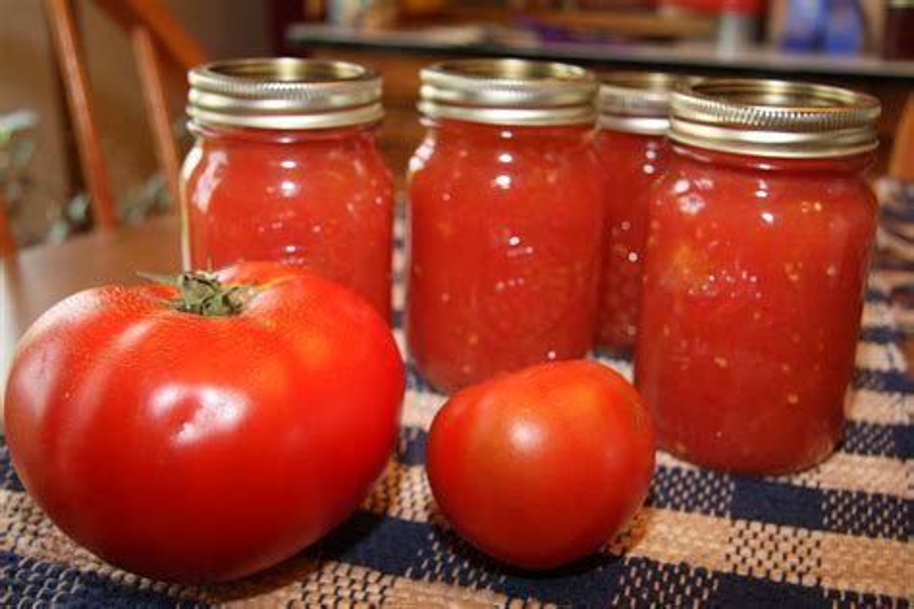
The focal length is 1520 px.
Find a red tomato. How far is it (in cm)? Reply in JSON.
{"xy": [542, 461], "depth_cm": 45.2}
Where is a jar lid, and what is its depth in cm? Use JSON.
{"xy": [774, 118], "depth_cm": 49.7}
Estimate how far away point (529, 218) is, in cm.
57.8
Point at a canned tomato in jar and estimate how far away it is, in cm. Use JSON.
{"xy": [758, 272], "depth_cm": 51.7}
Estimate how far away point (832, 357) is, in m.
0.53
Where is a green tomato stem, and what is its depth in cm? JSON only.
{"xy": [205, 293], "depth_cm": 45.4}
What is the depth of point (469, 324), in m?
0.59
